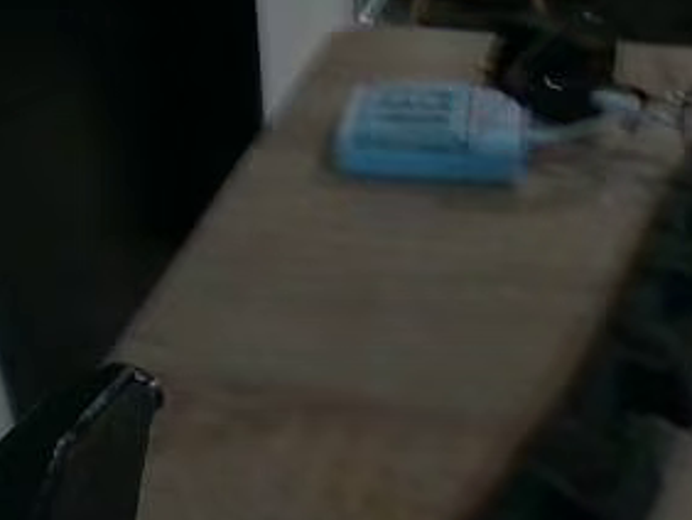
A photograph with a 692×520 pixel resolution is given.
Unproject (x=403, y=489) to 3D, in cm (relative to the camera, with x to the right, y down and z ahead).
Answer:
(1.7, 6.9, 29.9)

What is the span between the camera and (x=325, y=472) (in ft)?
1.00

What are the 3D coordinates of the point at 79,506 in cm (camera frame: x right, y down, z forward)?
(-2.3, 2.1, 8.6)

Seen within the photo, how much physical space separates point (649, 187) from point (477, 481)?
0.20 meters

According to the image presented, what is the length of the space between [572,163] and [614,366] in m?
0.19

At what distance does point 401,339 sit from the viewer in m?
0.36

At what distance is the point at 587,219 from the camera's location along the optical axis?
0.42m

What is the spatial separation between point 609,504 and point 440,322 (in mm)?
130

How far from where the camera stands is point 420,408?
0.33 metres

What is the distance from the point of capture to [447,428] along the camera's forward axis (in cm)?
32.0

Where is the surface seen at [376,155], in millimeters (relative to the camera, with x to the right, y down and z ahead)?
(14, -48, 454)

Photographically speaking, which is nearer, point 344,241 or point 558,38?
point 344,241

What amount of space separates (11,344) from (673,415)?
76.6 cm

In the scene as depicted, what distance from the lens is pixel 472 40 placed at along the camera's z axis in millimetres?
590

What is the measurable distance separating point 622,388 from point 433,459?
6.2 centimetres

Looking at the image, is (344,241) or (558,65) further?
(558,65)

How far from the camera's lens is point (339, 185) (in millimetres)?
456

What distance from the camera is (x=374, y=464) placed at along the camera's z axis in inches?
12.08

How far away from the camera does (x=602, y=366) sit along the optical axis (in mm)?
297

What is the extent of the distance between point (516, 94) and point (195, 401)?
8.93 inches
